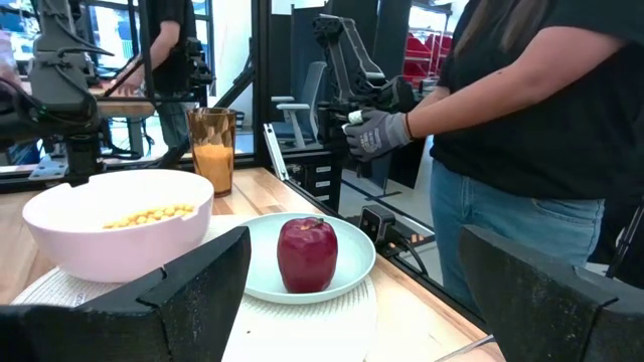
What's the approach-axis offset to the apple located at (307, 253) from the fingertips? No need to be exact. Reply in plain English.
In the gripper's forward direction, the gap from the tips to the apple located at (307, 253) measures 19 centimetres.
Give the lateral move that would center the gripper on the apple located at (307, 253). No need to be exact. Reply in plain English.
Measured left/right from the fingertips, the apple located at (307, 253) sits 3 centimetres to the left.
